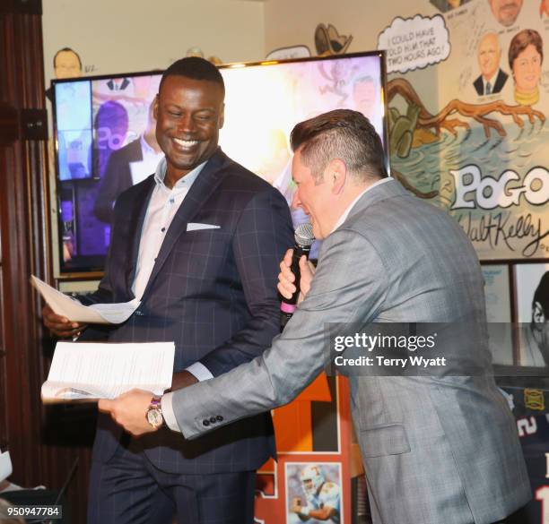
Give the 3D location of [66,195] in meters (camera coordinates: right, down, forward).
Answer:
(-0.98, -0.31, 3.67)

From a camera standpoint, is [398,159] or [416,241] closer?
[416,241]

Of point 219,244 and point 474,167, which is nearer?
point 219,244

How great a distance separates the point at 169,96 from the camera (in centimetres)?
237

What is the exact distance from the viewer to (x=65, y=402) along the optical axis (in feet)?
12.6

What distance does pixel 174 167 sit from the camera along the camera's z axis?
2.34m

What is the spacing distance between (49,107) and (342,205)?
2.89 metres

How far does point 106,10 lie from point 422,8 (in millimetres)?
1725

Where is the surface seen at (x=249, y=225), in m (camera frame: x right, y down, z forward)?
(-0.07, -0.10, 2.08)

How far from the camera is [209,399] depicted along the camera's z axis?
5.42ft

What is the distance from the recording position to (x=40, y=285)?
201 centimetres

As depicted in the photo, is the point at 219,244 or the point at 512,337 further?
the point at 512,337

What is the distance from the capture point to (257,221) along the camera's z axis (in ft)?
6.84

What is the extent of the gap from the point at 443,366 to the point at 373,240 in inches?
11.0

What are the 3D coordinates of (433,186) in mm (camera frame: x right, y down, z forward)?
(726, -343, 3564)

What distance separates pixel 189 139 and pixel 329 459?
143 centimetres

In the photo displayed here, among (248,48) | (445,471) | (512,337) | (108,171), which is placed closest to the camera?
(445,471)

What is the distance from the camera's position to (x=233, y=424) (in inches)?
80.4

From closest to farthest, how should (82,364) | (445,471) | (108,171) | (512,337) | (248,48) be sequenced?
(445,471) → (82,364) → (512,337) → (108,171) → (248,48)

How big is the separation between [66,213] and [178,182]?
1.57 meters

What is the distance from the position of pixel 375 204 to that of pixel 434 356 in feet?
1.09

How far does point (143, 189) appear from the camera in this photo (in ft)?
7.88

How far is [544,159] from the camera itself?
3070mm
